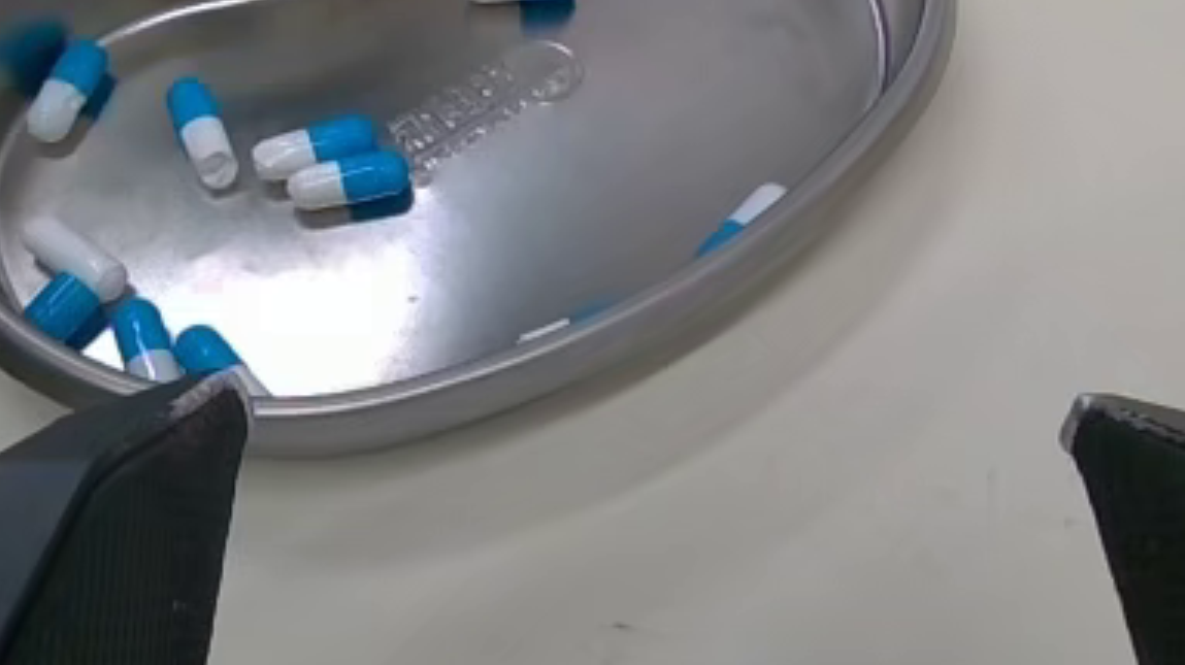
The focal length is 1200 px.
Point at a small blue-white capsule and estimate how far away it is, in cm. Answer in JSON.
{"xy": [338, 137], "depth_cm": 20.3}
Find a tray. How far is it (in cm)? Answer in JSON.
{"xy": [759, 29], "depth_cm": 22.9}
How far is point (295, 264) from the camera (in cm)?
19.5
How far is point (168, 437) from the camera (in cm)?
8.4
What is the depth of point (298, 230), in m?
0.20
